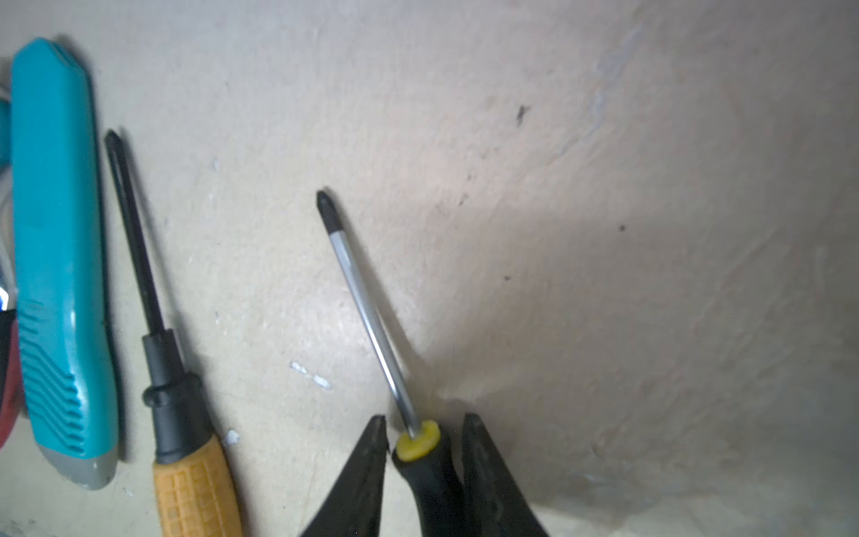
(1) Was the camera aimed too far right to have the teal utility knife seen at 67,366 centred?
Solution: yes
(2) Would the screwdriver seen at 195,493 mostly fit inside a crop of the image's right half?
Solution: no
(3) To shove the teal utility knife seen at 67,366 toward the middle of the image, which side of it do you press on, left or right?
Solution: left
